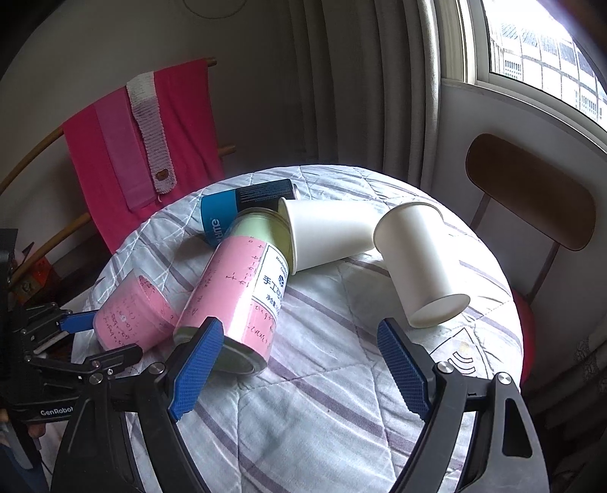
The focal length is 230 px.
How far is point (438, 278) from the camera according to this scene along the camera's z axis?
0.459 feet

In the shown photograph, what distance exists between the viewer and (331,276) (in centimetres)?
22.0

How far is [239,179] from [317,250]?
31.0 centimetres

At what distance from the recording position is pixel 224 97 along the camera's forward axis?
1.02m

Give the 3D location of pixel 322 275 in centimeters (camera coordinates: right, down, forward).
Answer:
(2.2, 1.4, 22.3)

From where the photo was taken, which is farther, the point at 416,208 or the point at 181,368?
the point at 416,208

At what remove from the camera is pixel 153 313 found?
0.503ft

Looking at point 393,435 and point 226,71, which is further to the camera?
point 226,71

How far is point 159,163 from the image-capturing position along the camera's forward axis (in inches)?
32.23

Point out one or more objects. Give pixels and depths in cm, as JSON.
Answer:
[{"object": "striped cloth", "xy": [323, 398], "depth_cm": 13.9}, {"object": "white paper cup", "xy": [421, 261], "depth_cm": 15.3}]

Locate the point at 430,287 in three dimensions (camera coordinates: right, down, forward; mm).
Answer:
(89, 19, 140)

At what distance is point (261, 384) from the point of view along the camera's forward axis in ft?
0.50

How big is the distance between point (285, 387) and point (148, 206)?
1.05m

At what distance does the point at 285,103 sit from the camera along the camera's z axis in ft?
3.94

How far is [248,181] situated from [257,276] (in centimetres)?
31.4

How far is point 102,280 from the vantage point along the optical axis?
0.26 meters

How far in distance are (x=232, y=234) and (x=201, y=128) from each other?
3.095ft

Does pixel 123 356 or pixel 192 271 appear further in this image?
pixel 192 271
